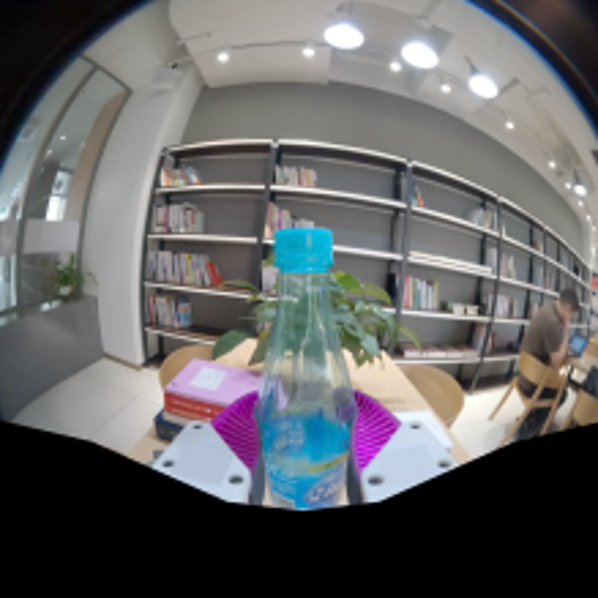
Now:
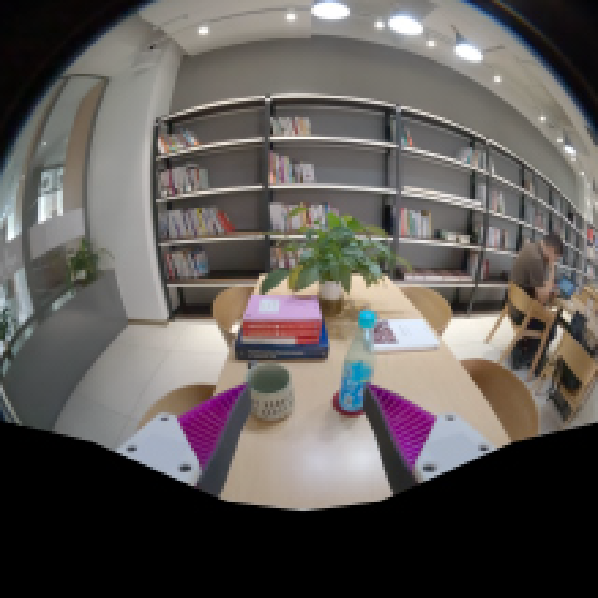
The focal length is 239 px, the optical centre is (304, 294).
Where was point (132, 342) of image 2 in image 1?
[101, 377]
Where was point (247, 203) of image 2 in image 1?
[239, 256]
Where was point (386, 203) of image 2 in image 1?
[390, 271]
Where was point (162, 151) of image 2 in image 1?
[163, 184]
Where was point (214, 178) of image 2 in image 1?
[210, 224]
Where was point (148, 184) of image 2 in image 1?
[144, 216]
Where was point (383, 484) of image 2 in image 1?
out of view
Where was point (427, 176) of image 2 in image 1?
[435, 241]
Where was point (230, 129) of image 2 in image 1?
[234, 174]
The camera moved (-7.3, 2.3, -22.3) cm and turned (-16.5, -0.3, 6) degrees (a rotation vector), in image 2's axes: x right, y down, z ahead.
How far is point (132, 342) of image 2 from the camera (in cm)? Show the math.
Match in image 1: (101, 377)
Lens distortion: too large to triangulate
Depth by eye ≈ 181.0 cm
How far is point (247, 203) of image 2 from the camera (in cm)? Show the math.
Match in image 1: (239, 256)
Lens distortion: too large to triangulate
Depth by eye ≈ 209.0 cm
